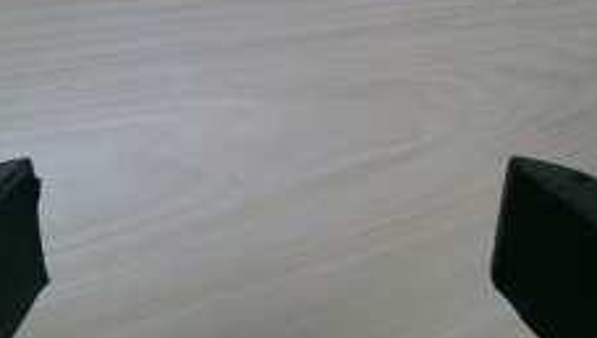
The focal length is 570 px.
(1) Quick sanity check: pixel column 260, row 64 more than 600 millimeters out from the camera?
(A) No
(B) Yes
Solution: A
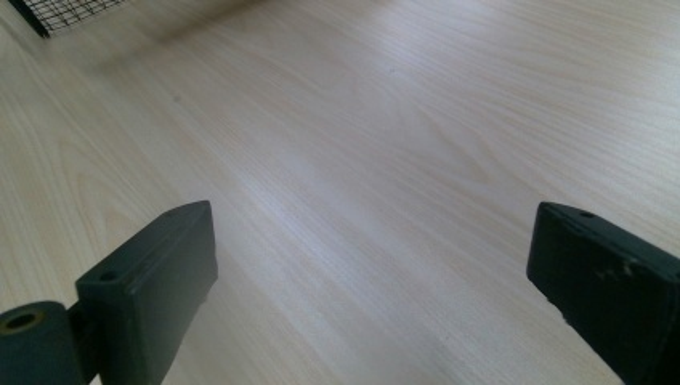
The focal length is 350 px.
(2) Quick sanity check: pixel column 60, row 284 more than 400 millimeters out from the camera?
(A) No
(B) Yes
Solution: A
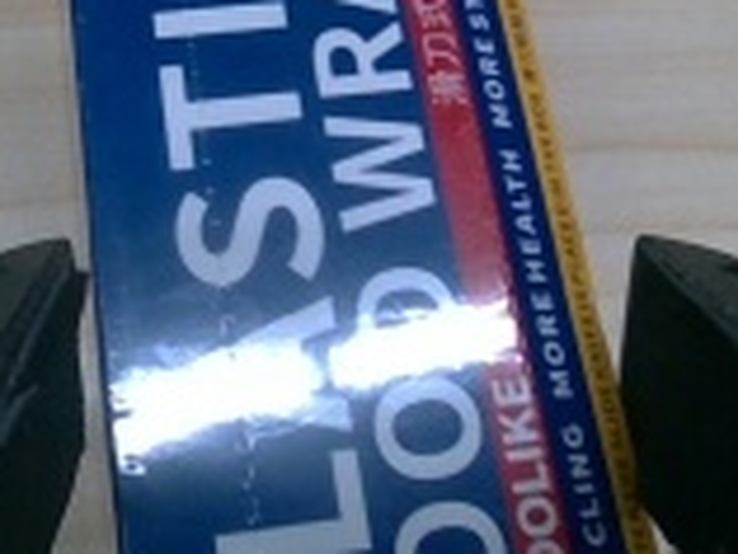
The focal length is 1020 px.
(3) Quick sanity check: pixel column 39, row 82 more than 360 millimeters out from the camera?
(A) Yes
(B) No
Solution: B
